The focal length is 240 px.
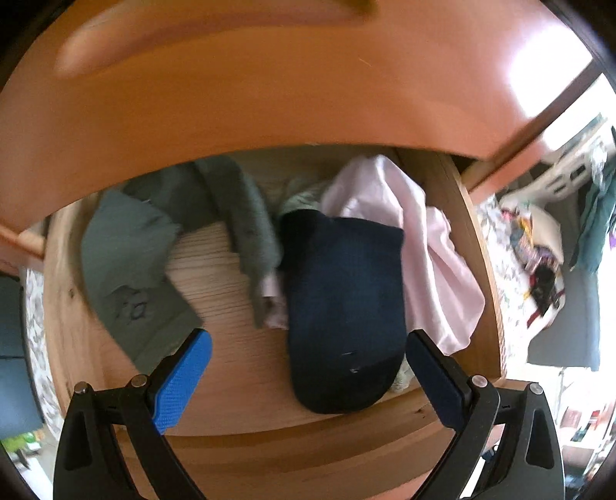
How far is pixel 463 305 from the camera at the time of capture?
6.47 inches

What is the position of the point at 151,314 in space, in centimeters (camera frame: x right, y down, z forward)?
(-13.2, 4.4, 16.7)

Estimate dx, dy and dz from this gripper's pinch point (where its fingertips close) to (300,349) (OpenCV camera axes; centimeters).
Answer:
(-0.3, 2.2, 1.8)

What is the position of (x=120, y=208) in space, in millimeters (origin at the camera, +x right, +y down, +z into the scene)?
(-145, -42, 140)

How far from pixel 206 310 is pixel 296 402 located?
106mm

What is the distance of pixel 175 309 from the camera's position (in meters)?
0.173

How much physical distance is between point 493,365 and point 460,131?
0.189m

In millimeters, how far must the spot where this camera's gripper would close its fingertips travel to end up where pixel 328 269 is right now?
39

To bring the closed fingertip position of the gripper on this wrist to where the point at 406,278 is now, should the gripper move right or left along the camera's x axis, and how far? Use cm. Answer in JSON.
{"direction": "right", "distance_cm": 7.5}

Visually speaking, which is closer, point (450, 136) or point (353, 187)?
point (450, 136)

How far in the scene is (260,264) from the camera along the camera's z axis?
0.149 meters

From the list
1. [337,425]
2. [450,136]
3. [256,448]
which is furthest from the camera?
[337,425]

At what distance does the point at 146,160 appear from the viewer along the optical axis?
95 mm

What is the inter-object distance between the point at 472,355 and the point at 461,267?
0.087 meters

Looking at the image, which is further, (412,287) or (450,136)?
(412,287)

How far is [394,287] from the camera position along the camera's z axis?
0.161 metres

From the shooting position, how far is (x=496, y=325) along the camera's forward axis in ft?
0.482

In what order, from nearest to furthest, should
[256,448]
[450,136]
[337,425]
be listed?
[450,136], [256,448], [337,425]

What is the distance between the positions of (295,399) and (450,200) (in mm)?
226

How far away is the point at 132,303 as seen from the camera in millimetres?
166

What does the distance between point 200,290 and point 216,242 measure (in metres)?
0.043

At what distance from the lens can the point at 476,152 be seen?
0.439 ft

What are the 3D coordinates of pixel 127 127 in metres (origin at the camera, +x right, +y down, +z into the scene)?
(-0.081, -0.061, 0.071)

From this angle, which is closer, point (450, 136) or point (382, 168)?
point (450, 136)

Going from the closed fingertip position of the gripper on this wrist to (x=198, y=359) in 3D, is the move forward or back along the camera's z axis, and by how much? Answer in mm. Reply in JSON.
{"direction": "back", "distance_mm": 35}

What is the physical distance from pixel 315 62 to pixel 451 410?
139mm

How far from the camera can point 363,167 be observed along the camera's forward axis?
17.4cm
